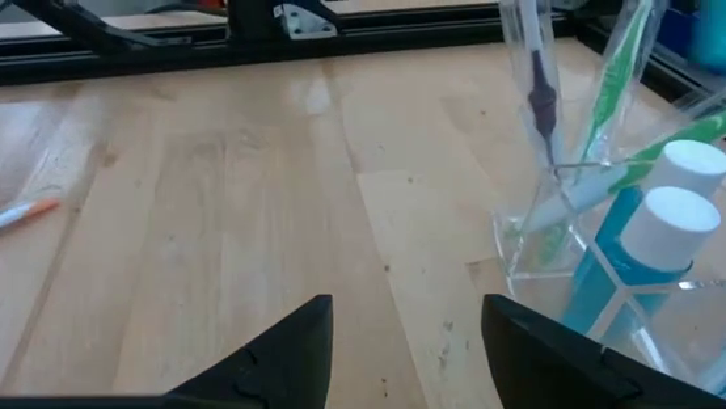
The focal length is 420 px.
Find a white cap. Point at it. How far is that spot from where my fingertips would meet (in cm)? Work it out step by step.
Where the fingertips would meet: at (407, 310), depth ≈ 10.9 cm
White cap: at (674, 220), depth ≈ 13.4 cm
Ahead = object depth - fingertip depth = 13.4 - 10.9 = 2.5 cm
Right of the fingertips ≈ 8.8 cm
Down from the fingertips ≈ -2.4 cm
Total distance = √(ahead² + right² + down²) = √(2.5² + 8.8² + (-2.4)²) = 9.5 cm
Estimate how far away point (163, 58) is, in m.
0.420
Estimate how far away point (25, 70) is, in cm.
40.2
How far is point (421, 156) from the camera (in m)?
0.323
